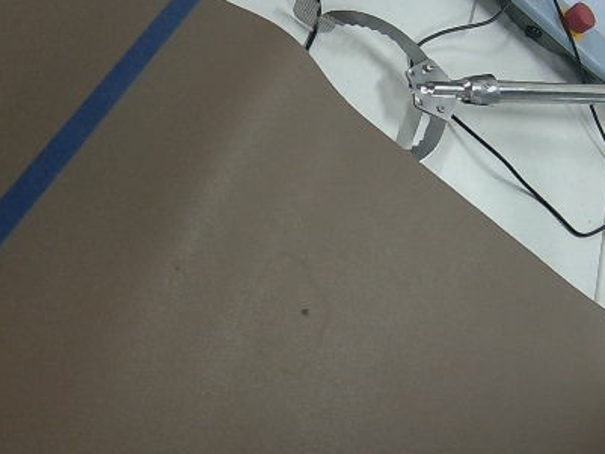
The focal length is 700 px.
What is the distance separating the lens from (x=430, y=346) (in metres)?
0.338

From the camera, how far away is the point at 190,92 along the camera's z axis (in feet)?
1.031

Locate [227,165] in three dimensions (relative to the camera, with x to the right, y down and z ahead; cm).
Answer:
(-3.3, -2.8, 31.2)

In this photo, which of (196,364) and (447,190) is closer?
(196,364)

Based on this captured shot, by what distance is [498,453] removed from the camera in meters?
0.339

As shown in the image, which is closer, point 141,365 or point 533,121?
point 141,365

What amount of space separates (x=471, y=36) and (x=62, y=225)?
47.5 cm

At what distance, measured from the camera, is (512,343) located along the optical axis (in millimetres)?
369

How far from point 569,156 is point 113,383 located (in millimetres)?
523

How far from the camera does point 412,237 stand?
1.170 ft

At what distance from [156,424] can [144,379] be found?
0.054ft

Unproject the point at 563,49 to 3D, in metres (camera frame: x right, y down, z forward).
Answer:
(0.260, -0.177, 0.678)

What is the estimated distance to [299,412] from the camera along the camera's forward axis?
0.290 meters

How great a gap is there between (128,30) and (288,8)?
0.235 m

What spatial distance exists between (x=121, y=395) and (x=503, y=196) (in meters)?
0.406

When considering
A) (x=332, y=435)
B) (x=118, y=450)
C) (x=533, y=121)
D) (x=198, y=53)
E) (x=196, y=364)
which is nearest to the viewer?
(x=118, y=450)

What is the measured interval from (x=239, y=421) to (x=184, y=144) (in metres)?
0.117

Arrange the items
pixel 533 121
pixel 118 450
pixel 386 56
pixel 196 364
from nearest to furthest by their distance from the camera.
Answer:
pixel 118 450 < pixel 196 364 < pixel 386 56 < pixel 533 121

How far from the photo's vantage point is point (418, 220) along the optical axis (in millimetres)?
363

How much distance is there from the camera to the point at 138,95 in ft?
0.982

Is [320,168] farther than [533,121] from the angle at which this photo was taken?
No

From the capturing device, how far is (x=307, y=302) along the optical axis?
310 millimetres

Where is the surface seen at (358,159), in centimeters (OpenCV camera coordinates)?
(2.8, -3.5, 35.6)
